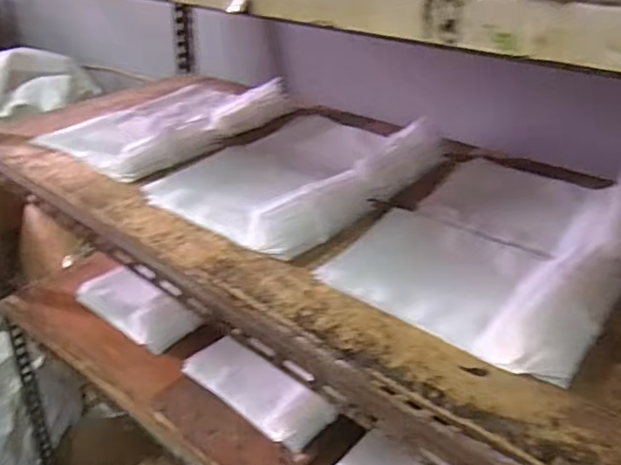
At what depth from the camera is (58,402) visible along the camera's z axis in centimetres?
140.1

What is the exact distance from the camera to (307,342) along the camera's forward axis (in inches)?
21.21

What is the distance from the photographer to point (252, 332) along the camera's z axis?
575mm

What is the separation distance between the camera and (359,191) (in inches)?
29.47

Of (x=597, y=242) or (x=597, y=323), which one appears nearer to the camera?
(x=597, y=323)

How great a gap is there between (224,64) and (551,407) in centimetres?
114.8

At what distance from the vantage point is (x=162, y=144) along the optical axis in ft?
2.79

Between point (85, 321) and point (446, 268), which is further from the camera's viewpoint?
point (85, 321)

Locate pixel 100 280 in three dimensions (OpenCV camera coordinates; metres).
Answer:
(-0.413, 0.095, 1.129)

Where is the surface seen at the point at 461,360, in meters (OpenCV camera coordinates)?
(0.133, 0.113, 0.504)

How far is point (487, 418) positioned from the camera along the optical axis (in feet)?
1.49

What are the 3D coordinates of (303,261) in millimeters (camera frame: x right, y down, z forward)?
(-7, 33, 649)

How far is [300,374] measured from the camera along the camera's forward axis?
53.2cm

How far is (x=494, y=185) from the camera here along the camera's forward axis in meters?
0.78

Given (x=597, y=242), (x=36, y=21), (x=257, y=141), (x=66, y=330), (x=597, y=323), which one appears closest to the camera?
(x=597, y=323)

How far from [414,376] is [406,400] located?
2.7 cm

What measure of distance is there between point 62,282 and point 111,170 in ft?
1.28

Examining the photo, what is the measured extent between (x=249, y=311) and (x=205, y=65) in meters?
0.94

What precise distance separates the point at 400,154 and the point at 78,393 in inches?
42.87

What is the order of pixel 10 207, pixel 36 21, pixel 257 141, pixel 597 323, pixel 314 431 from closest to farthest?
pixel 597 323, pixel 314 431, pixel 257 141, pixel 10 207, pixel 36 21

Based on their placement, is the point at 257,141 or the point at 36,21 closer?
the point at 257,141

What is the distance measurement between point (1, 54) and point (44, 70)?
0.13m

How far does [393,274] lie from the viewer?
611 millimetres
